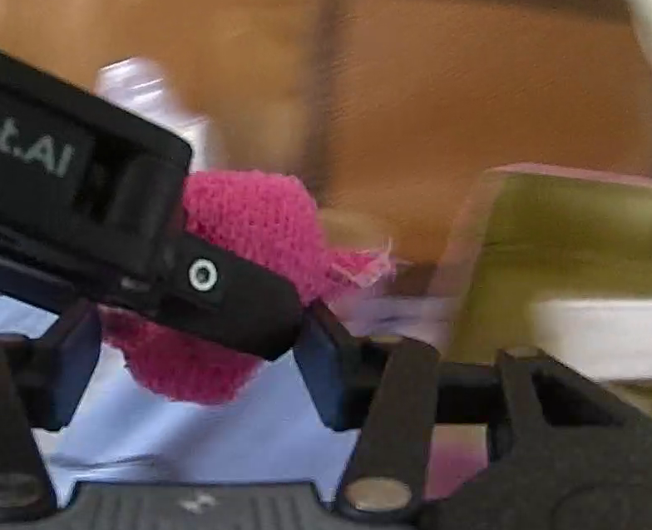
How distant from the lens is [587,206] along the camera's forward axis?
406 mm

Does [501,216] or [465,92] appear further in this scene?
[465,92]

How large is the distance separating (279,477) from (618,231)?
0.980ft

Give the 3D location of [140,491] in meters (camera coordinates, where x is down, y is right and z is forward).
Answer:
(0.024, -0.018, 0.059)

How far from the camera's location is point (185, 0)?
0.54 m

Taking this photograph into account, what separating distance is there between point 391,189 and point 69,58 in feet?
1.14

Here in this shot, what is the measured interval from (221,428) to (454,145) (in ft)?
1.18

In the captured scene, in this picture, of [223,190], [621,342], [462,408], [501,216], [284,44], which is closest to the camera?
[462,408]

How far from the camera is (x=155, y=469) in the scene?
22.5 centimetres

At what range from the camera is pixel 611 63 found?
20.40 inches

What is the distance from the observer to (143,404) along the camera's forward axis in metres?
0.27

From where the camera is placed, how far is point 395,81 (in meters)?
0.53

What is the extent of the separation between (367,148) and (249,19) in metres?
0.17

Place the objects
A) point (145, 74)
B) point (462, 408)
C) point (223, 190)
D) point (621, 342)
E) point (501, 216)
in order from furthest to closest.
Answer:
point (145, 74) > point (501, 216) > point (621, 342) > point (223, 190) > point (462, 408)

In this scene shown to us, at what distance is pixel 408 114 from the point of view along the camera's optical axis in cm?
53.0

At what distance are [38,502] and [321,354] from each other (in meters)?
0.07

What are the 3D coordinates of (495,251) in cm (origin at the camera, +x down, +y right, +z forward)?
(-0.6, 11.9, 42.4)

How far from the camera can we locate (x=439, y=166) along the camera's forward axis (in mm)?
536

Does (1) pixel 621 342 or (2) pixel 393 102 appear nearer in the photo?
(1) pixel 621 342

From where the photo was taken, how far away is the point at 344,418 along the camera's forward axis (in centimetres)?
10.3

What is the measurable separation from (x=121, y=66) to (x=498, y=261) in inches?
14.09

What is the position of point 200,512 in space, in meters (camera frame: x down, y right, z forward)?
(0.025, -0.011, 0.057)

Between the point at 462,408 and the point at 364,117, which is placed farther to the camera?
the point at 364,117
